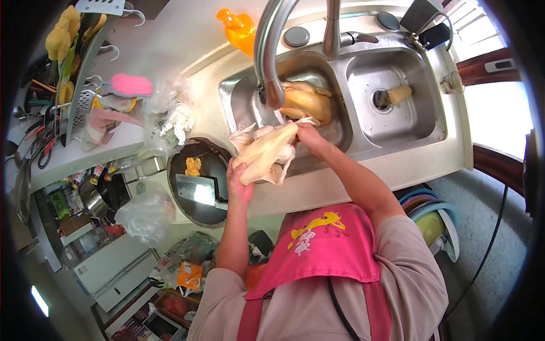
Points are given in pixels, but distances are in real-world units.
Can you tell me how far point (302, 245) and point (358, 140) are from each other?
37.5 centimetres

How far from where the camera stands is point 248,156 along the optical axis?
0.429 m

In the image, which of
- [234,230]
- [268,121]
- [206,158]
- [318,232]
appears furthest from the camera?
[268,121]

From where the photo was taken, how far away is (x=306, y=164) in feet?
2.186

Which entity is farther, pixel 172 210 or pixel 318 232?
pixel 172 210

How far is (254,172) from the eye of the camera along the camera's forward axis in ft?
1.421

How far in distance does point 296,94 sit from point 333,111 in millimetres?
176

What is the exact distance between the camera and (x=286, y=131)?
1.434ft

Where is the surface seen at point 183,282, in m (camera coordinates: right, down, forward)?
(-0.885, 1.083, 1.317)

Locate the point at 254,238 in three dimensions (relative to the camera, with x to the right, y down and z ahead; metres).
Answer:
(-0.174, 0.617, 1.580)

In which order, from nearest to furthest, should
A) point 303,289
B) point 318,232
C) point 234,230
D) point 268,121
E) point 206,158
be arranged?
point 303,289
point 318,232
point 234,230
point 206,158
point 268,121

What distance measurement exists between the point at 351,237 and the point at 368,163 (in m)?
0.262

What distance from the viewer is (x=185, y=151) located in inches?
23.66

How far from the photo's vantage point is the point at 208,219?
673 mm

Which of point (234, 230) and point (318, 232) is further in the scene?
point (234, 230)

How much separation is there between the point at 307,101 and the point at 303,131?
0.663 feet

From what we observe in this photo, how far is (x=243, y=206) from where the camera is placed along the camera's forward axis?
18.69 inches

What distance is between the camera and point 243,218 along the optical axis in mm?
474

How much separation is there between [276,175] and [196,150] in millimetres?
316

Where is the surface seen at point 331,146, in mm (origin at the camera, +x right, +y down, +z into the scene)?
(155, -72, 441)

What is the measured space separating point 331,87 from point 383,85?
242mm

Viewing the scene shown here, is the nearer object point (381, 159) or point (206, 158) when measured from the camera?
point (381, 159)

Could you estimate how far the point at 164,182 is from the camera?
0.808 m
